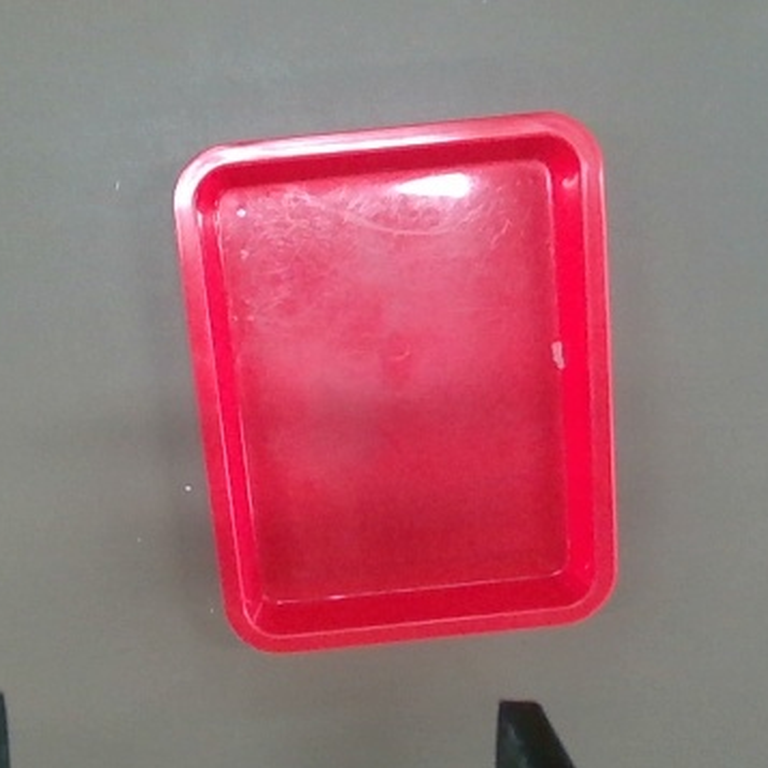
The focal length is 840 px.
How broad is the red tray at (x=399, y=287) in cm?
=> 26.3 cm
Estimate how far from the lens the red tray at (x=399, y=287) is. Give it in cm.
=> 55.1 cm
